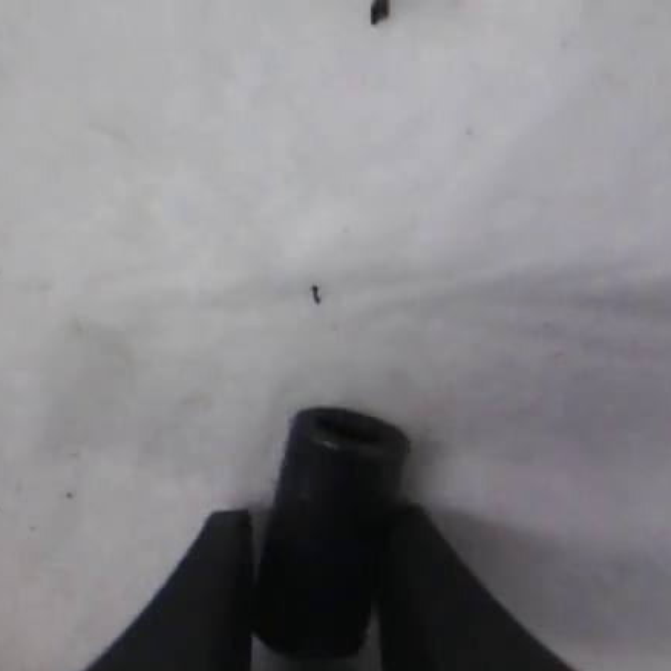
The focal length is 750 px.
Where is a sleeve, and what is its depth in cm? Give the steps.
Pixel: (339, 460)
Edge pixels: (299, 654), (356, 412)
Apparent size = sqrt((356 - 299)^2 + (654 - 412)^2) = 249 px
Real size: about 3.6 cm
Depth = focal length * real size / apparent size = 750 * 3.6 / 249 = 10.8 cm
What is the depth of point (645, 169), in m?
0.108
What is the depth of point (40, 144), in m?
0.120
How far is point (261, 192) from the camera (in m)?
0.117
